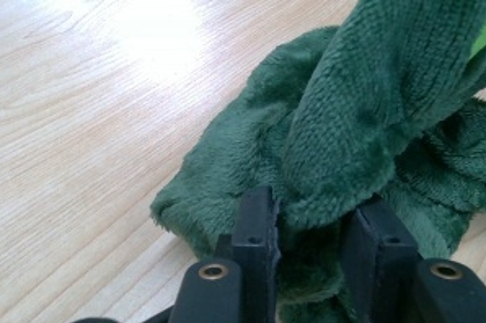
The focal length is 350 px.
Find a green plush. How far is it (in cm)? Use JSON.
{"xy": [356, 121], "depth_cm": 8.5}
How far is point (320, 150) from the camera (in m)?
0.09
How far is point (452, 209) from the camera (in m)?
0.15
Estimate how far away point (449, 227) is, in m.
0.15
